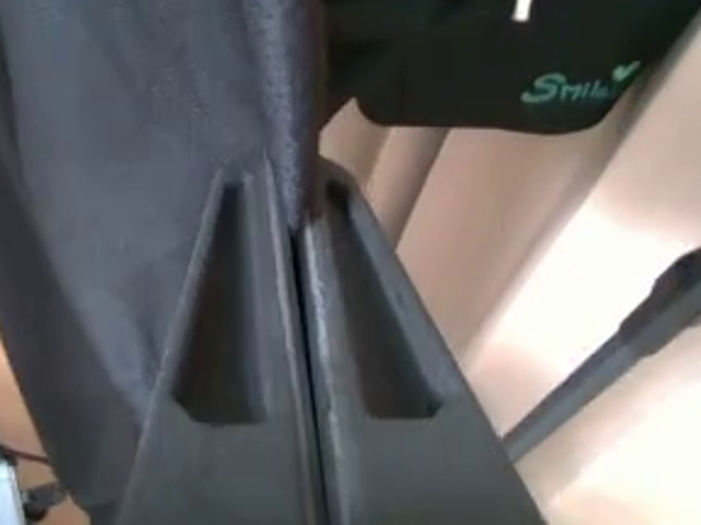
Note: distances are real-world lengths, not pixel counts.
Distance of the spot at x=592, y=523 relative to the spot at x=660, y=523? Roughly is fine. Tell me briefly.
Around 14 centimetres, point to point.
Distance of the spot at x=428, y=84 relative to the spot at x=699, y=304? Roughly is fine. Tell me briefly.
Around 29 centimetres, point to point.
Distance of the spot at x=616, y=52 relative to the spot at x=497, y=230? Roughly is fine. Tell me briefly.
Around 34 centimetres, point to point.
